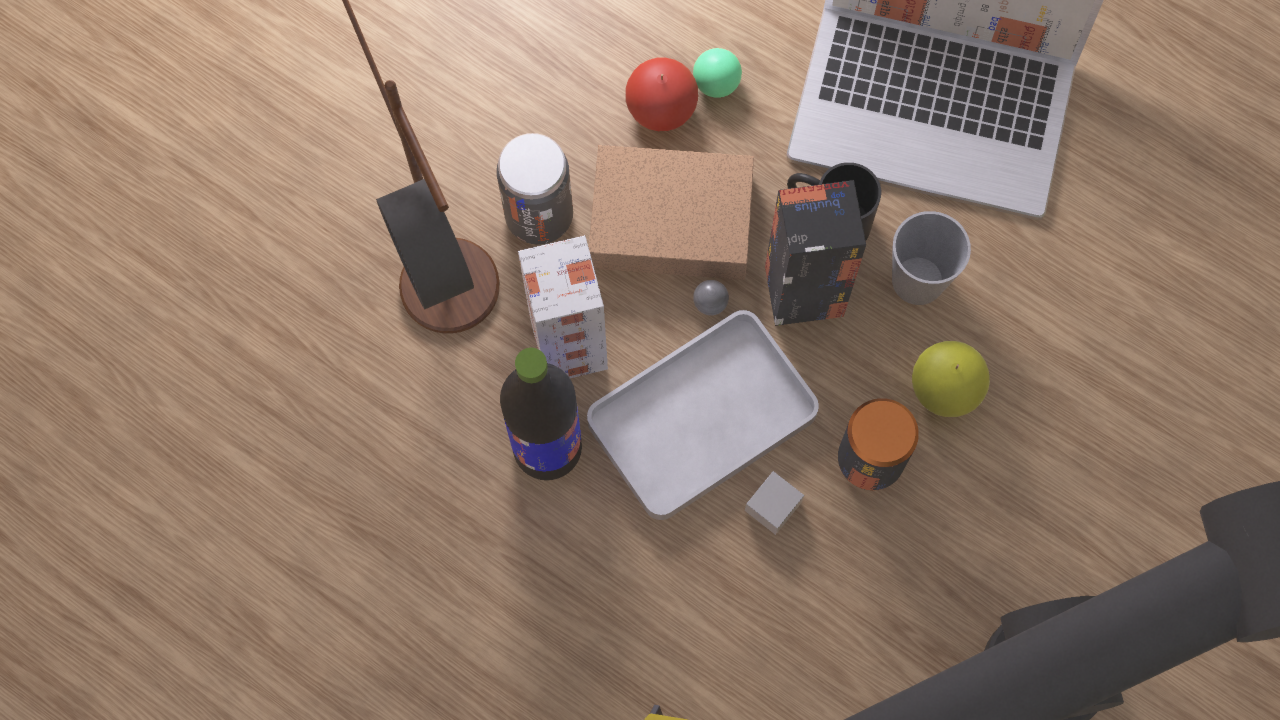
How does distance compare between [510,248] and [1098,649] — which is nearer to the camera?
[1098,649]

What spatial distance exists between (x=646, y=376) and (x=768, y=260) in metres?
0.187

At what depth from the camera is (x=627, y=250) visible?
200.0cm

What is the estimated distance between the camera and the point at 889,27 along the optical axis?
2.126 metres

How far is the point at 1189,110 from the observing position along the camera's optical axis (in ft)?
6.909

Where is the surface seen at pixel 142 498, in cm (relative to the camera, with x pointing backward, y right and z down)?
(-196.6, -54.2, 15.1)

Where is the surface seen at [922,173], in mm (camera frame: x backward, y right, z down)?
(-2069, 324, -214)

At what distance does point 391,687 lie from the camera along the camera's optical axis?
1902 mm

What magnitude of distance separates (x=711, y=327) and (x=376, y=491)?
40.9 cm

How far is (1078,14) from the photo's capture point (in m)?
2.033

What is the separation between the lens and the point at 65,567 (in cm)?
194.3

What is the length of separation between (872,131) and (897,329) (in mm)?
239

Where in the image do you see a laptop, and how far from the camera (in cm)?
(944, 95), 209.8 cm

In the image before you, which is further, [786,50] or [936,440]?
[786,50]

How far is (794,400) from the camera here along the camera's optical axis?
1.995 m

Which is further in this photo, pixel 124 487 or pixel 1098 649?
pixel 124 487

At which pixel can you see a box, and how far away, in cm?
(814, 252), 181.9 cm

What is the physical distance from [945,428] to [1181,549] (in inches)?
11.11

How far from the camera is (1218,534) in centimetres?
141.7
